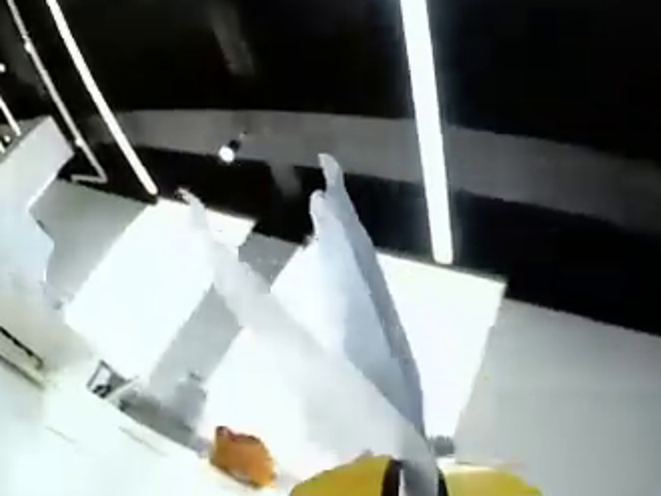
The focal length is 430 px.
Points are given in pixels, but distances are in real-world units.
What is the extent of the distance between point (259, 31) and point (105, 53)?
200.9cm

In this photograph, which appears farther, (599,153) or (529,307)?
(529,307)

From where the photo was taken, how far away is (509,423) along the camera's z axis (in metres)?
2.29

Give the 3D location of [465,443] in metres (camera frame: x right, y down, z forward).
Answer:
(0.789, 1.194, 2.277)

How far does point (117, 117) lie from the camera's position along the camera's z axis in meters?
4.03

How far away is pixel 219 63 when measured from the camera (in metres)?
2.84

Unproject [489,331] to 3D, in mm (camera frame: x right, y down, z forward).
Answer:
(1101, 582, 2755)

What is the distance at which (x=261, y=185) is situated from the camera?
3.71 metres

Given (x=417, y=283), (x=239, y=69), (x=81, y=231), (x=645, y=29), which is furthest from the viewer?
(x=81, y=231)

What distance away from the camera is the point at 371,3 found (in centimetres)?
201.9

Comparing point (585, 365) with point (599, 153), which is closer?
point (599, 153)

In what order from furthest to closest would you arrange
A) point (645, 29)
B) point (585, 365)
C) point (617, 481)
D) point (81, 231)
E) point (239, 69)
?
point (81, 231) → point (239, 69) → point (585, 365) → point (617, 481) → point (645, 29)

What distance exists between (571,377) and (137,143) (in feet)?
15.23

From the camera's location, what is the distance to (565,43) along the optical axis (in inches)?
64.27

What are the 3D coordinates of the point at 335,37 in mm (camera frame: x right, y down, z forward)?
(-11, -1244, 2278)

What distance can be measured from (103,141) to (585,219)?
5194 mm

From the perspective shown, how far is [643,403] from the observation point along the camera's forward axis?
207.4 cm

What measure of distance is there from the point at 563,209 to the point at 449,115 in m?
0.93

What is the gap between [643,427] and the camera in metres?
1.97

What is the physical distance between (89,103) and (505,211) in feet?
15.07

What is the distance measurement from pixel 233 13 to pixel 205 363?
2.54 metres

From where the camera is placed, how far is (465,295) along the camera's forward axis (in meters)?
3.02
